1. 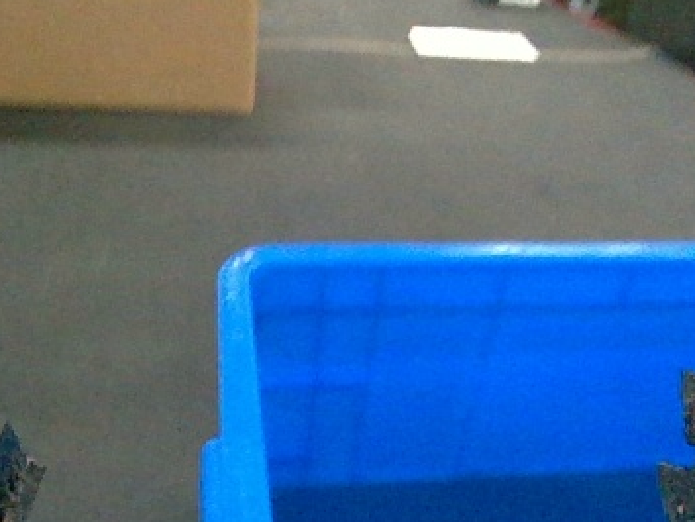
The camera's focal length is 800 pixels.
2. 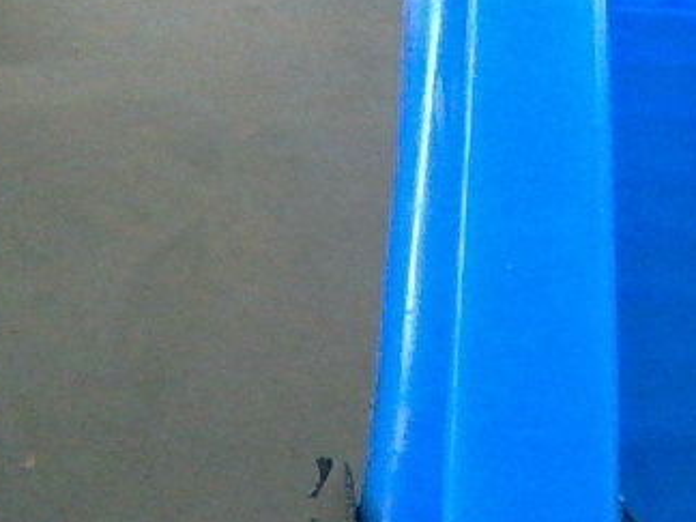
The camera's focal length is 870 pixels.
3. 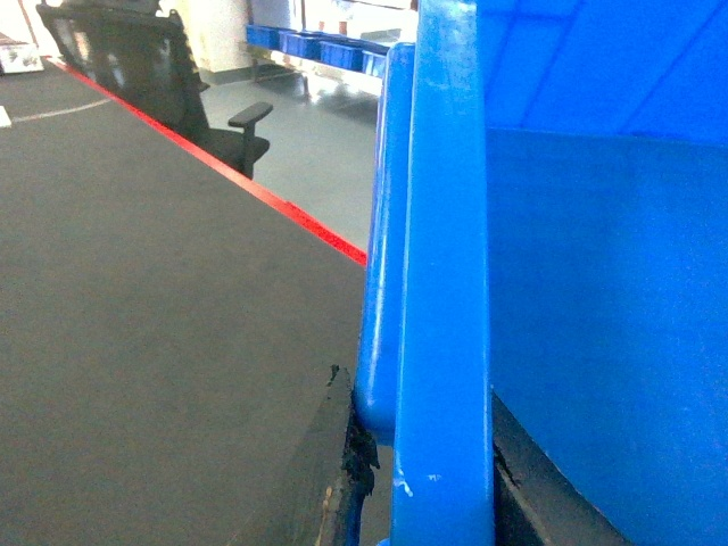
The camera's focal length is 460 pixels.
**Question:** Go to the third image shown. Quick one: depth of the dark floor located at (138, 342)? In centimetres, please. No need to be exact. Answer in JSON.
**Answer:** {"value_cm": 52}

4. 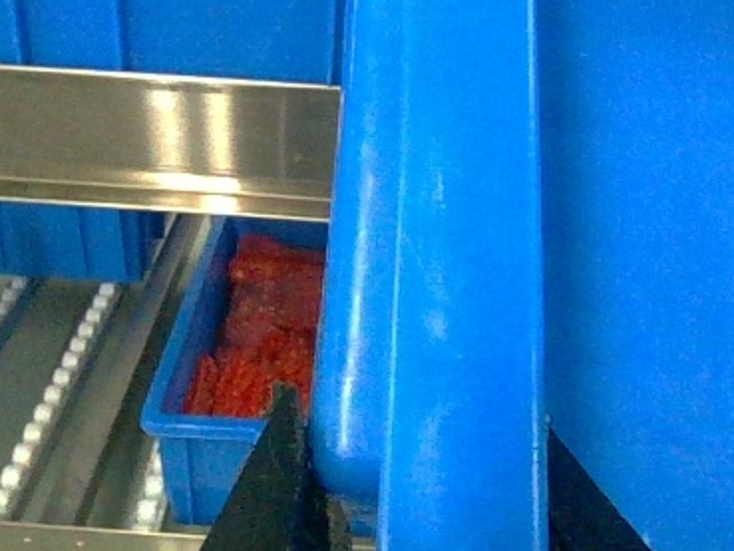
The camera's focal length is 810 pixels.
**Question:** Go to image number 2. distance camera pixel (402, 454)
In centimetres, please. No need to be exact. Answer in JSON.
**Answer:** {"value_cm": 8}

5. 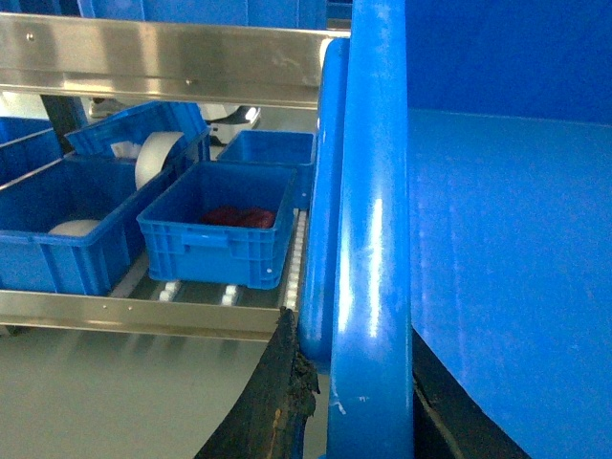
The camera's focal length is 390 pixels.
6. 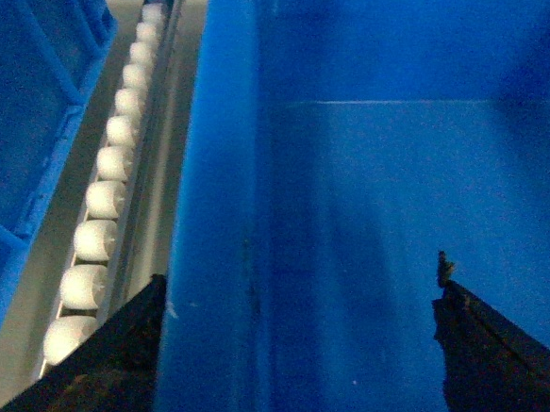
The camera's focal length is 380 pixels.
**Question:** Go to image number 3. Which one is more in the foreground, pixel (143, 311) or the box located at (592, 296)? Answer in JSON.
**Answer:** {"value": "box located at (592, 296)"}

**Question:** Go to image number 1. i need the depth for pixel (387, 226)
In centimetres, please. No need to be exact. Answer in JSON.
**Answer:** {"value_cm": 82}

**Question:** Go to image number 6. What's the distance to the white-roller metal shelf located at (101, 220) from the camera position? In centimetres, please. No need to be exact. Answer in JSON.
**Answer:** {"value_cm": 28}

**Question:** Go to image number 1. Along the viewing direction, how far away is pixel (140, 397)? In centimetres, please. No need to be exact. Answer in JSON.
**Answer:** {"value_cm": 55}

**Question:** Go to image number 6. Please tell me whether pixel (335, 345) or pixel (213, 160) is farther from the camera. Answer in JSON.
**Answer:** {"value": "pixel (335, 345)"}

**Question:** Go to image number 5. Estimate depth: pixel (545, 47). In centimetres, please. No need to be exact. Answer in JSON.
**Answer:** {"value_cm": 24}

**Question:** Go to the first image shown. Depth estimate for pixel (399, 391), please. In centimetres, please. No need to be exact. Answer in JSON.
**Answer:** {"value_cm": 43}

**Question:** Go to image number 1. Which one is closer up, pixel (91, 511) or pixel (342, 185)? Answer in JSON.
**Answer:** {"value": "pixel (91, 511)"}

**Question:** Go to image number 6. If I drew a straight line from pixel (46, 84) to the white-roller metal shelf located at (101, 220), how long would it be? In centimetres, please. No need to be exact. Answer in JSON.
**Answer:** {"value_cm": 12}

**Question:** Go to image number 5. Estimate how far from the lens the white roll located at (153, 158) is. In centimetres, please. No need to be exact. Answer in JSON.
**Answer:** {"value_cm": 117}

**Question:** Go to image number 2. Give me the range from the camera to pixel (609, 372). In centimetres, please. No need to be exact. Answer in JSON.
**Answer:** {"value_cm": 7}

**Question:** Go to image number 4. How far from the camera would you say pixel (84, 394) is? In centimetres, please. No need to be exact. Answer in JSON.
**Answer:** {"value_cm": 112}

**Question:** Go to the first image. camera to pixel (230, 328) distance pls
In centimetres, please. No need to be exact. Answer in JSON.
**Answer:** {"value_cm": 33}

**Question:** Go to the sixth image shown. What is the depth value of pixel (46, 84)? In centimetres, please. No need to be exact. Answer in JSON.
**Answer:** {"value_cm": 30}

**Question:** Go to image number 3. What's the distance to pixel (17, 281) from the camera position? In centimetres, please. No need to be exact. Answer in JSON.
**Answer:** {"value_cm": 61}

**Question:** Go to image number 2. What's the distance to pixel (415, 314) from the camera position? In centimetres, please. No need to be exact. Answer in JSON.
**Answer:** {"value_cm": 9}

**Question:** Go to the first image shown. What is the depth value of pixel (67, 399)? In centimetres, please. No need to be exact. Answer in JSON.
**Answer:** {"value_cm": 54}

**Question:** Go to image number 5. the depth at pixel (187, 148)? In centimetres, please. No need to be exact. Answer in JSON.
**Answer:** {"value_cm": 134}

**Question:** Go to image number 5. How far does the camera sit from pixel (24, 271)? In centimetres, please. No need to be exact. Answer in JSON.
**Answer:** {"value_cm": 85}

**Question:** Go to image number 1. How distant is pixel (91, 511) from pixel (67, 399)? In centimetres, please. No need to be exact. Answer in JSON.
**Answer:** {"value_cm": 11}

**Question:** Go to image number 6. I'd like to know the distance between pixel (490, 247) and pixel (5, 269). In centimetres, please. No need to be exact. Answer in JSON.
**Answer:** {"value_cm": 32}

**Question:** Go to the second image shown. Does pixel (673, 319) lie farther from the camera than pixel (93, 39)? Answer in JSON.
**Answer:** {"value": false}

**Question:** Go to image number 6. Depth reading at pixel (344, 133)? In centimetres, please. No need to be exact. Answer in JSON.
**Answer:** {"value_cm": 28}

